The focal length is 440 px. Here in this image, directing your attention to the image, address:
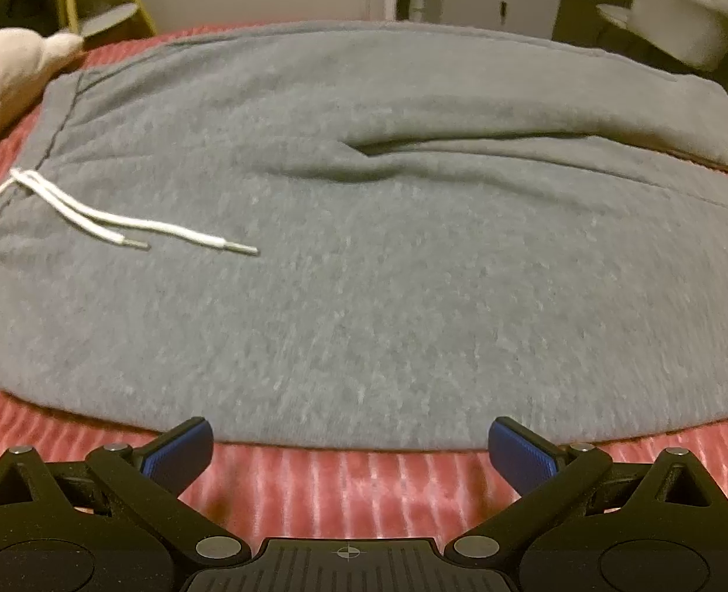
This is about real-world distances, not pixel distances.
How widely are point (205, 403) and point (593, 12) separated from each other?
6.219 ft

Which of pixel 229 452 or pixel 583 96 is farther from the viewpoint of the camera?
pixel 583 96

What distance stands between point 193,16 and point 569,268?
2.17 m

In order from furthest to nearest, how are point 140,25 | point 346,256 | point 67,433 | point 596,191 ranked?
point 140,25, point 596,191, point 346,256, point 67,433

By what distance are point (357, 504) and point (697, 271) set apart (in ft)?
0.92

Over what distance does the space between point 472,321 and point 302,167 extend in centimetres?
14.3

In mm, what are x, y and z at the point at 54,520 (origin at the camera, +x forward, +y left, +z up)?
(54, 54, -39)

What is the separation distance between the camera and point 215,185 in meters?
0.26

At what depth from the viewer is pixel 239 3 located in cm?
164.9

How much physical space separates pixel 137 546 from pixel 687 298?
1.019 ft

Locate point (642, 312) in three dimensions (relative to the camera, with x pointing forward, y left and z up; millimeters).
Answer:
(219, -165, -8)

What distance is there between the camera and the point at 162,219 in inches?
9.57

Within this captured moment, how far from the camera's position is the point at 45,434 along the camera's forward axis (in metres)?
0.17

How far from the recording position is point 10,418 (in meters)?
0.17

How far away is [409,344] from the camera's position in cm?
20.0

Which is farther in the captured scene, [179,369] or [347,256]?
[347,256]

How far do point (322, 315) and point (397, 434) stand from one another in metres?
0.07

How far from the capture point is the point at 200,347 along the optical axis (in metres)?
0.19

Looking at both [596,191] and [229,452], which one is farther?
[596,191]

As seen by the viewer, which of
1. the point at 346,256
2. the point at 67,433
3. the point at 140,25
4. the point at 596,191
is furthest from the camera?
the point at 140,25

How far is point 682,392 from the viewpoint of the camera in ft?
0.61

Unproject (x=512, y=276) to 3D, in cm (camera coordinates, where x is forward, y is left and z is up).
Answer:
(22.9, -8.2, 1.1)

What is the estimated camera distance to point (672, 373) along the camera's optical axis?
0.19 m
